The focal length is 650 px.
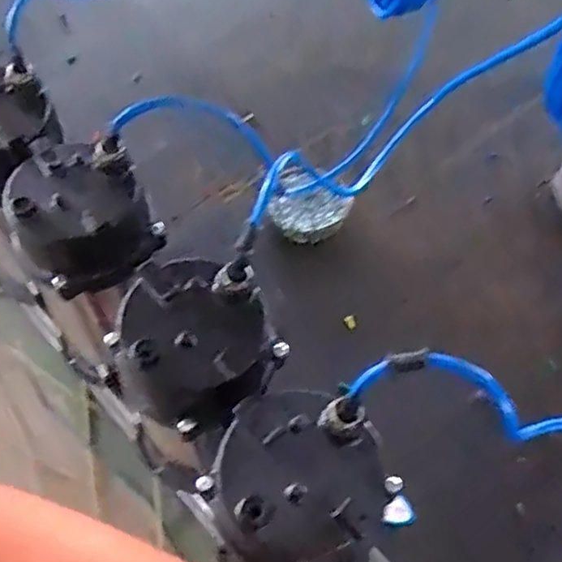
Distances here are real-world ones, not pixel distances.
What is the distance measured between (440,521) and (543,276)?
0.330 meters

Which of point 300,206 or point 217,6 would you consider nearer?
point 300,206

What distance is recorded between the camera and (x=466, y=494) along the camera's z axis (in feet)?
2.147

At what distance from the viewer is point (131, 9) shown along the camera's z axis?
1010mm

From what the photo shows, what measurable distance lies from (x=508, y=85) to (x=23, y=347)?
1.221m

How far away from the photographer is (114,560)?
307 millimetres

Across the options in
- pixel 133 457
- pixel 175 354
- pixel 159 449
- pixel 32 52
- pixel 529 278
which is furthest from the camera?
pixel 133 457

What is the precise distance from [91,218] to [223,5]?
646 mm

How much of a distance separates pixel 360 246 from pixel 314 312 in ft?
0.392

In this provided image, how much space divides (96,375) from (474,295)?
43.2 centimetres

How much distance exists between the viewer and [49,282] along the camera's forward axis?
1.805 ft

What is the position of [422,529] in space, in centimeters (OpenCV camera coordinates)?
(14.5, 25.3, 66.0)

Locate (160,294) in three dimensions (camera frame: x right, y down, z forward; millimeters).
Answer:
(-90, 10, 485)

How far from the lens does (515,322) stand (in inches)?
29.38

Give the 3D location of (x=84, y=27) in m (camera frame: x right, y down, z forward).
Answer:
(-0.302, -0.388, 1.003)

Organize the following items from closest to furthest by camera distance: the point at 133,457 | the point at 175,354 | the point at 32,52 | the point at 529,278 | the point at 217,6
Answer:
1. the point at 175,354
2. the point at 529,278
3. the point at 32,52
4. the point at 217,6
5. the point at 133,457

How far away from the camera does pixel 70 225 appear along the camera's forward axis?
51.4 cm

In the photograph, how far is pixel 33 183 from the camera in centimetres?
56.5

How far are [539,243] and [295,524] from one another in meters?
0.564

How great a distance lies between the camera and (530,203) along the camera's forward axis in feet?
2.791

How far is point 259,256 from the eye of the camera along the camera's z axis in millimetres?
928

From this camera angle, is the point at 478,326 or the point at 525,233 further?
the point at 525,233
